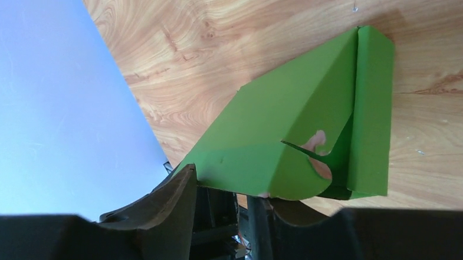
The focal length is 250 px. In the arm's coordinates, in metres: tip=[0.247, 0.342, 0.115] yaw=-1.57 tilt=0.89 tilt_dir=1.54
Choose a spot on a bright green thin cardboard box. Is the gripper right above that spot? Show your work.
Bright green thin cardboard box: at (292, 145)
Going straight down, the gripper lands at: (317, 99)
Error right in the image ~ 0.037 m, ignoring height (the point only appears left of the landing spot because of the viewpoint)
Error up in the image ~ 0.043 m, ignoring height (the point only appears below the landing spot because of the viewpoint)
Image right, in the arm's axes = (cos(yaw), sin(yaw)) = (cos(-1.57), sin(-1.57)) = (0.001, -1.000)
Image up, in the arm's axes = (-sin(yaw), cos(yaw)) = (1.000, 0.001)
Move = error right * image right + error up * image up = 0.037 * (0.001, -1.000) + 0.043 * (1.000, 0.001) = (0.043, -0.037) m
Goal = tip + move = (0.247, 0.342) + (0.043, -0.037) = (0.290, 0.305) m
Distance to move = sqrt(0.043**2 + (-0.037)**2) = 0.057 m
Lined up (within 0.02 m)? 0.057 >= 0.02, so no
